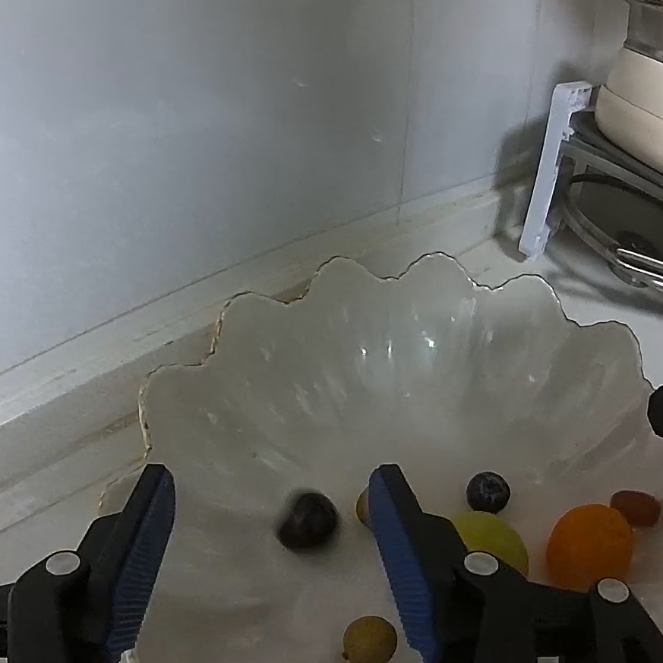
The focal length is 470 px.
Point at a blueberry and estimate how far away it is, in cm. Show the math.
Pixel: (312, 520)
Edge pixels: (287, 511), (332, 536)
Size in the image = sqrt((332 - 287)^2 + (536 - 511)^2) = 51 px
Real size: about 2.3 cm
Distance from the camera = focal length * real size / size in the image = 470 * 2.3 / 51 = 21.2 cm
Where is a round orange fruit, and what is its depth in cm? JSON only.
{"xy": [590, 544], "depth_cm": 15.8}
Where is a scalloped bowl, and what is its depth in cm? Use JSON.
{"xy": [434, 372], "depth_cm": 25.9}
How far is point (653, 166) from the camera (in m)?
0.243
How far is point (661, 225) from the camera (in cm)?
35.9
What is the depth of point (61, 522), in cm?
22.6
